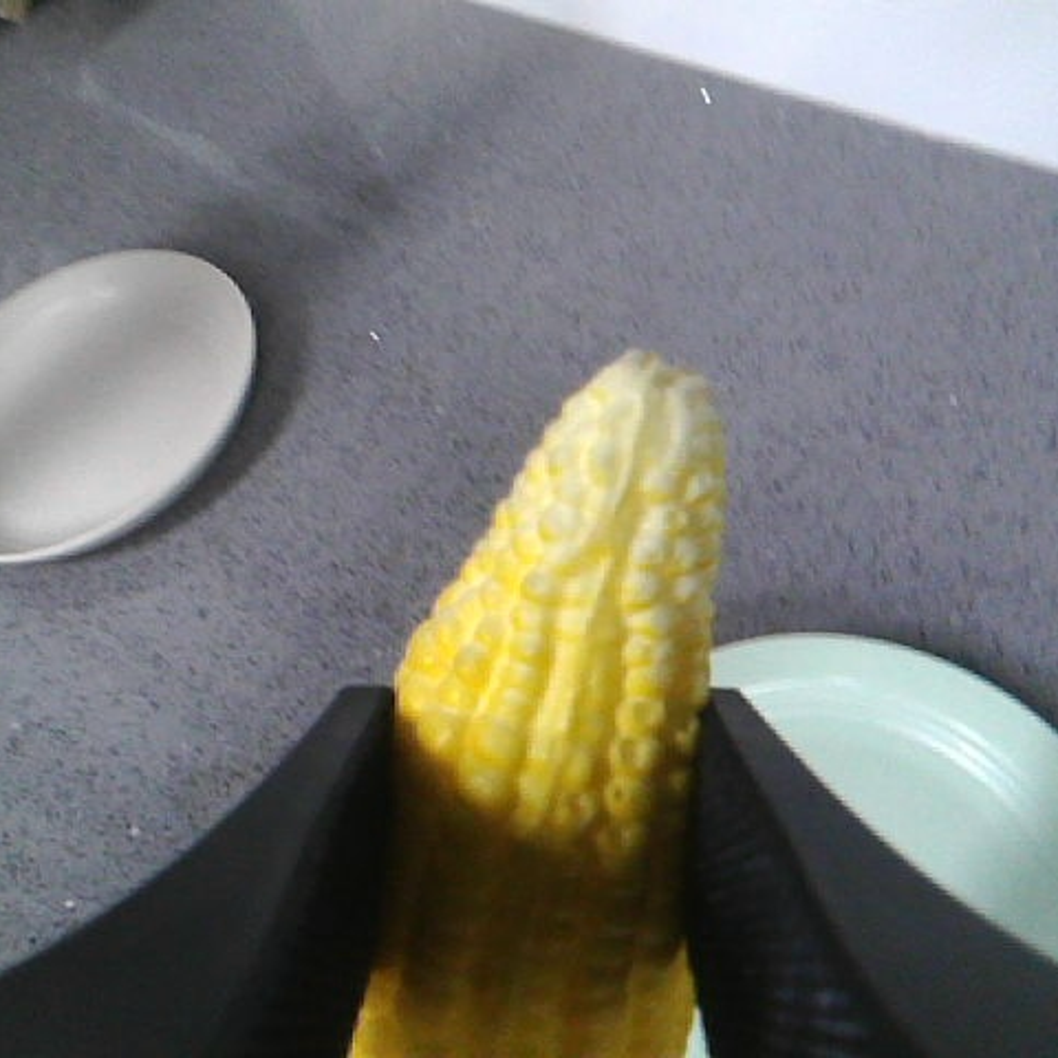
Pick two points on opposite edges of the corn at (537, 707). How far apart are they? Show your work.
True span ≈ 2.9 cm
Opposite edges: (397, 699), (694, 717)
Span in the image = √((694 − 397)² + (717 − 699)²) = 298 px
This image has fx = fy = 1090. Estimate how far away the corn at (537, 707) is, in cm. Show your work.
Distance = focal length × true span / span in the image = 1090 × 2.9 / 298 = 10.6 cm
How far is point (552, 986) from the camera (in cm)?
9.7
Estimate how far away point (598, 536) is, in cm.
10.5
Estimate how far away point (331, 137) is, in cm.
64.3
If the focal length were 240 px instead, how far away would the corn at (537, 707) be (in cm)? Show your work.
Distance = focal length × true span / span in the image = 240 × 2.9 / 298 = 2.3 cm
